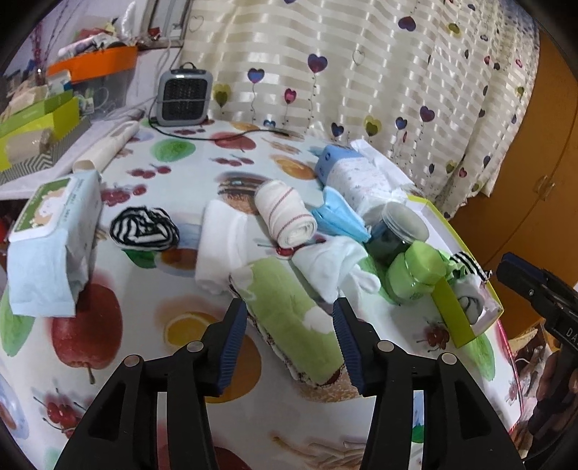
Prompt: Verify: the spot at pixel (203, 297) has smaller depth from the camera than the spot at pixel (159, 166).
Response: yes

Prompt: Verify: the spot at pixel (232, 428) has smaller depth from the camera than the spot at pixel (223, 88).
Response: yes

Prompt: Verify: the spot at pixel (211, 173) has smaller depth from the camera than the spot at pixel (280, 313).
Response: no

Prompt: Report the depth value at the spot at pixel (252, 108).
Response: Depth: 54.0 centimeters.

